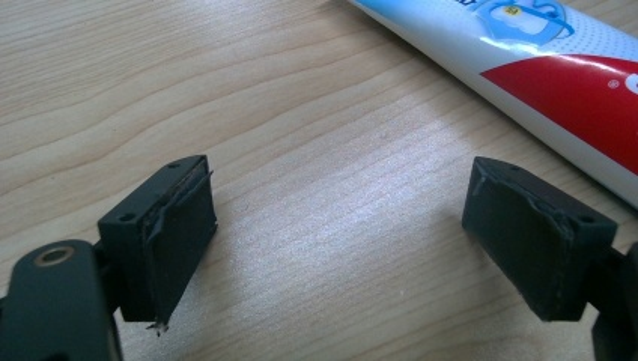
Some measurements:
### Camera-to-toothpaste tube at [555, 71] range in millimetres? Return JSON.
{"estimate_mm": 99}

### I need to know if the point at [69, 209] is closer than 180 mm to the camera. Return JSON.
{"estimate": true}

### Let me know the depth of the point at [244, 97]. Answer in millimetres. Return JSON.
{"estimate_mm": 124}

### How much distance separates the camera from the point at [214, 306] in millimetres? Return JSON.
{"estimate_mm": 93}

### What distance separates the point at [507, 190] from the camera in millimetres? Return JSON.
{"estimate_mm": 59}

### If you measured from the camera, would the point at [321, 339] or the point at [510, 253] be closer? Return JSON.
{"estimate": "point at [510, 253]"}

